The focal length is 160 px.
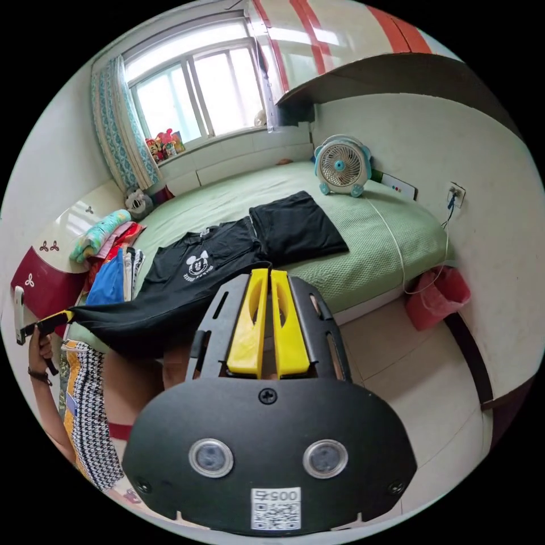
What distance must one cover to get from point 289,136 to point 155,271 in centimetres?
186.3

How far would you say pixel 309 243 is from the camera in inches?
18.75

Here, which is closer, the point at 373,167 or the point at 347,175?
the point at 347,175

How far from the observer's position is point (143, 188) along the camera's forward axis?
4.006ft

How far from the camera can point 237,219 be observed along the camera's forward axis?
73.6 cm

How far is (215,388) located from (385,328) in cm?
98.7

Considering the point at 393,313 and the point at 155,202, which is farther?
the point at 155,202

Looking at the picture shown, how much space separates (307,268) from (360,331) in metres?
0.592

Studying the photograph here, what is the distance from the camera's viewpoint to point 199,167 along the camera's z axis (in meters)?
1.404

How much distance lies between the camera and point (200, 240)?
2.221 ft

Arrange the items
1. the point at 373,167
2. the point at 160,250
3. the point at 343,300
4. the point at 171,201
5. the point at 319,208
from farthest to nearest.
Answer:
the point at 171,201 → the point at 373,167 → the point at 160,250 → the point at 319,208 → the point at 343,300

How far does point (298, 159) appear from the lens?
156.1 cm

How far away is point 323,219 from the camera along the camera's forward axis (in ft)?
1.762

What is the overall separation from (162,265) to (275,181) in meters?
0.949

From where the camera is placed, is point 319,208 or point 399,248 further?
point 319,208

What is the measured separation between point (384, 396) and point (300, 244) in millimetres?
819

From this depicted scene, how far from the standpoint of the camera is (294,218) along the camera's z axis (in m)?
0.545

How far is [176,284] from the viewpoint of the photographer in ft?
1.719

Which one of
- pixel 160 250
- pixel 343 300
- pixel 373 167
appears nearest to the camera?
pixel 343 300

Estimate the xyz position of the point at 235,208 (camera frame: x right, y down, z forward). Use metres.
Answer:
(-0.218, -0.381, 0.829)

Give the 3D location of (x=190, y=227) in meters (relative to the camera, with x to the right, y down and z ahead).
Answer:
(-0.474, -0.275, 0.799)

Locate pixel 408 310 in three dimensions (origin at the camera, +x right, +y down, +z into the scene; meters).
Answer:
(0.800, 0.206, 0.740)

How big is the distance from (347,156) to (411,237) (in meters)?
0.481
